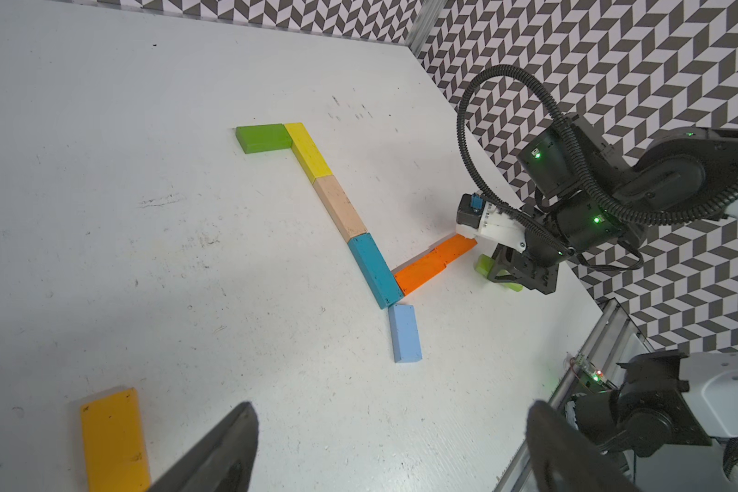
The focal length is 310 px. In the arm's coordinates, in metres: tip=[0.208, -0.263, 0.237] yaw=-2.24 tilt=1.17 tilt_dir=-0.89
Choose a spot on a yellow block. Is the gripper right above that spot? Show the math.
Yellow block: pixel (116, 458)
Going straight down, the gripper lands at: (254, 455)
Error right in the picture ≈ -0.090 m
Error up in the picture ≈ -0.004 m
Picture right, in the arm's axes = (cos(yaw), sin(yaw)) = (cos(-2.24), sin(-2.24)) = (-0.620, -0.784)
Picture up, in the arm's axes = (-sin(yaw), cos(yaw)) = (0.784, -0.620)
Move = error right * picture right + error up * picture up = -0.090 * (-0.620, -0.784) + (-0.004) * (0.784, -0.620) = (0.053, 0.073) m
Target = tip + move = (0.208, -0.263) + (0.053, 0.073) = (0.261, -0.190) m
Distance to move = sqrt(0.053^2 + 0.073^2) = 0.090 m
Lined up (within 0.02 m)? 0.090 >= 0.02, so no
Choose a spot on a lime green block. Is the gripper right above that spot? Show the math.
Lime green block: pixel (483, 265)
Going straight down, the gripper lands at: (254, 455)
Error right in the picture ≈ 0.272 m
Error up in the picture ≈ 0.224 m
Picture right, in the arm's axes = (cos(yaw), sin(yaw)) = (cos(-2.24), sin(-2.24)) = (-0.620, -0.784)
Picture up, in the arm's axes = (-sin(yaw), cos(yaw)) = (0.784, -0.620)
Move = error right * picture right + error up * picture up = 0.272 * (-0.620, -0.784) + 0.224 * (0.784, -0.620) = (0.007, -0.352) m
Target = tip + move = (0.208, -0.263) + (0.007, -0.352) = (0.215, -0.615) m
Distance to move = sqrt(0.007^2 + (-0.352)^2) = 0.352 m
Lined up (within 0.02 m)? 0.352 >= 0.02, so no
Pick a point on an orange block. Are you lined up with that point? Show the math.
Orange block: pixel (415, 275)
Going straight down, the gripper lands at: (254, 455)
Error right in the picture ≈ 0.161 m
Error up in the picture ≈ 0.188 m
Picture right, in the arm's axes = (cos(yaw), sin(yaw)) = (cos(-2.24), sin(-2.24)) = (-0.620, -0.784)
Picture up, in the arm's axes = (-sin(yaw), cos(yaw)) = (0.784, -0.620)
Move = error right * picture right + error up * picture up = 0.161 * (-0.620, -0.784) + 0.188 * (0.784, -0.620) = (0.048, -0.243) m
Target = tip + move = (0.208, -0.263) + (0.048, -0.243) = (0.256, -0.506) m
Distance to move = sqrt(0.048^2 + (-0.243)^2) = 0.248 m
Lined up (within 0.02 m)? 0.248 >= 0.02, so no
